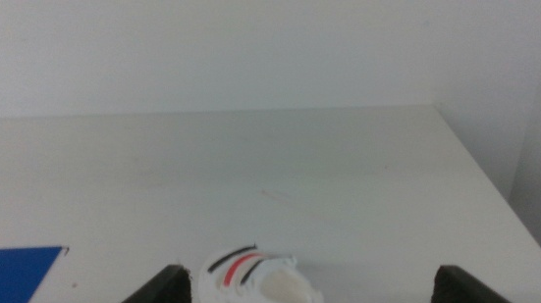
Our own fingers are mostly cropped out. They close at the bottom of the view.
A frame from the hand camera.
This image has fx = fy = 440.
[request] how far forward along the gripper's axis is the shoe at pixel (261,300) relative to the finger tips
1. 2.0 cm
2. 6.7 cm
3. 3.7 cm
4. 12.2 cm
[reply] 4
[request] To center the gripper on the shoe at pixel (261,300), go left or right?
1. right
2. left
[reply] 2
